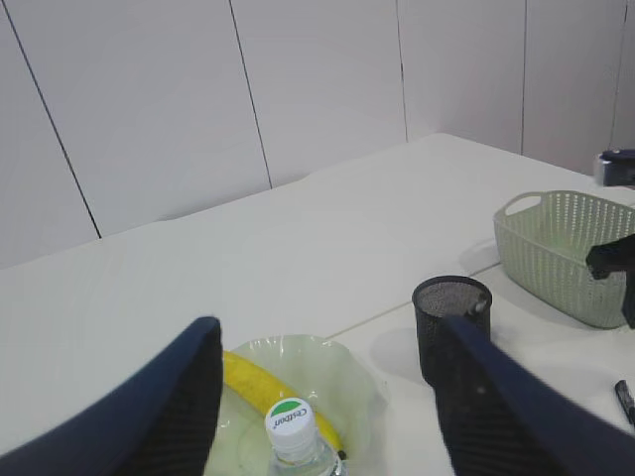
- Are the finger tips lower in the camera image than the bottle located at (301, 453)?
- No.
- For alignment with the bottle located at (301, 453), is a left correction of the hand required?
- yes
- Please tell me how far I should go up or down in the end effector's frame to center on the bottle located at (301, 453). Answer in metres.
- Shift 0.179 metres down.
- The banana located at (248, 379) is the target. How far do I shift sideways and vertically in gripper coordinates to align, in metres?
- Move the gripper 0.080 metres to the left and 0.279 metres down.
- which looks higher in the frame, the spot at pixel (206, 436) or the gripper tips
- The gripper tips are higher in the frame.
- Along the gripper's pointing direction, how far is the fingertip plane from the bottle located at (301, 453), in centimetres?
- 13.9 centimetres ahead.
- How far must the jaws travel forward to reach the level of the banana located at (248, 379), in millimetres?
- About 334 millimetres along the axis.
